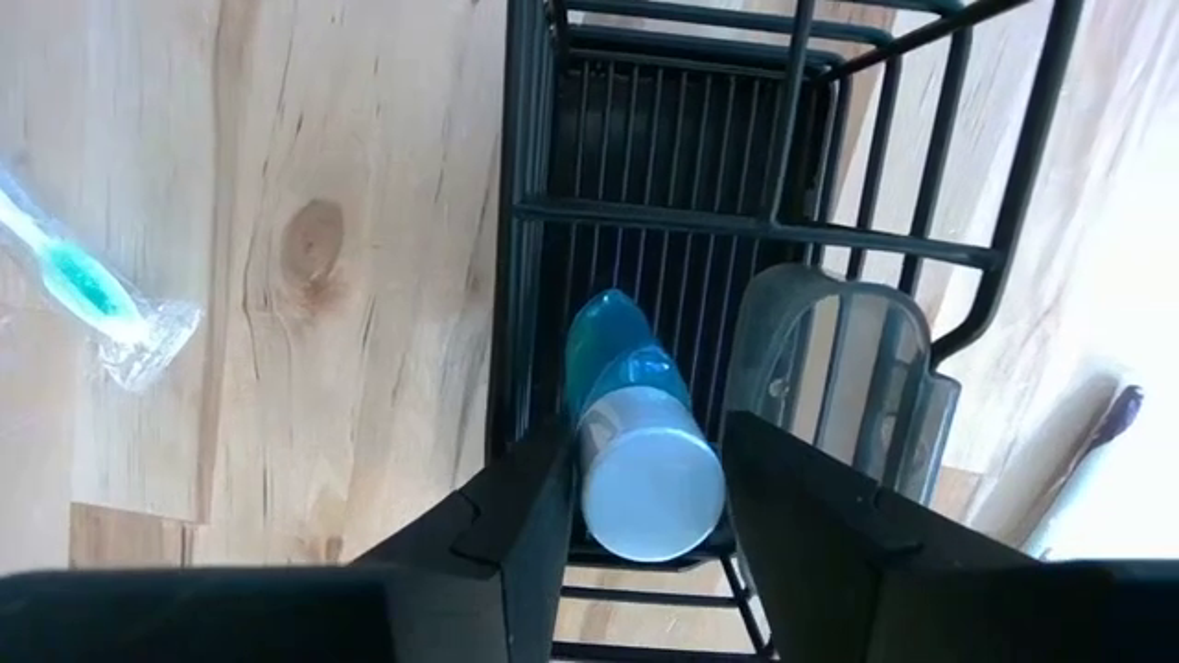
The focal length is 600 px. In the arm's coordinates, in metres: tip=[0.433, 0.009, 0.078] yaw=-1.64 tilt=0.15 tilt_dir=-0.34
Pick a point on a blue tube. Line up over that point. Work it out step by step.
Blue tube: pixel (627, 433)
Spot straight below the gripper: (659, 431)
Offset right in the image ≈ -0.008 m
Offset up in the image ≈ 0.008 m
Image right, in the arm's axes = (cos(yaw), sin(yaw)) = (cos(-1.64), sin(-1.64)) = (-0.069, -0.998)
Image up, in the arm's axes = (-sin(yaw), cos(yaw)) = (0.998, -0.069)
Move = offset right × image right + offset up × image up = -0.008 × (-0.069, -0.998) + 0.008 × (0.998, -0.069) = (0.009, 0.007) m
New position = tip + move = (0.433, 0.009) + (0.009, 0.007) = (0.442, 0.016) m
Length of the move = √(0.009² + 0.007²) = 0.011 m
Lined up to begin with (within 0.02 m)? 0.011 < 0.02, so yes
